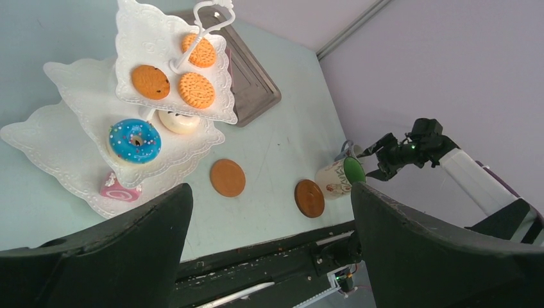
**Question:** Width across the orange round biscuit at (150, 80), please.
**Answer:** 4.2 centimeters

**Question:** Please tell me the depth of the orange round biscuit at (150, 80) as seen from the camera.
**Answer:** 30.7 centimeters

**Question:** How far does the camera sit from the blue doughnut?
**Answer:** 37.8 centimeters

